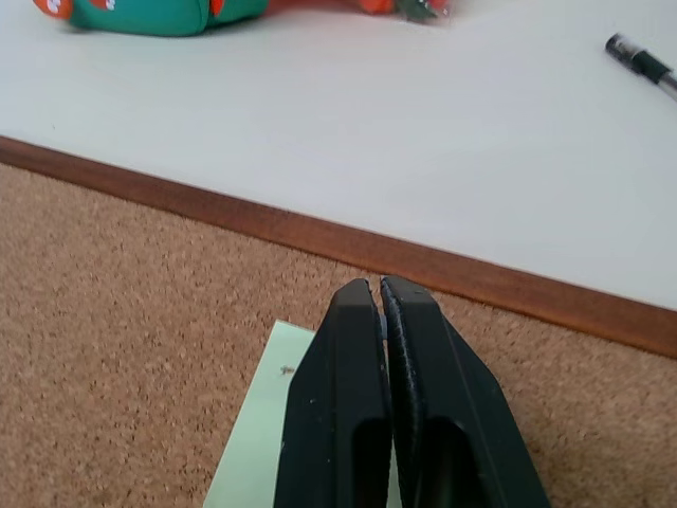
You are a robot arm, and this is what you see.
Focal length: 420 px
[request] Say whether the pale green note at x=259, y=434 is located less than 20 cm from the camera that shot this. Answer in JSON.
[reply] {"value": true}
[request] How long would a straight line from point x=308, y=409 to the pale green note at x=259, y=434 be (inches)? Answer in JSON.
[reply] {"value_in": 2.3}
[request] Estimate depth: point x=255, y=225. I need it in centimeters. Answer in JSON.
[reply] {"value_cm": 17.0}
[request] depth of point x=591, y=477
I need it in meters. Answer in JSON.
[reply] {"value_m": 0.101}
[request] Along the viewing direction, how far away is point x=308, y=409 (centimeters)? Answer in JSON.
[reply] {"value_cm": 6.3}
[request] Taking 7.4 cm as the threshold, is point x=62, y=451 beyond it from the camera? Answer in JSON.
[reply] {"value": true}
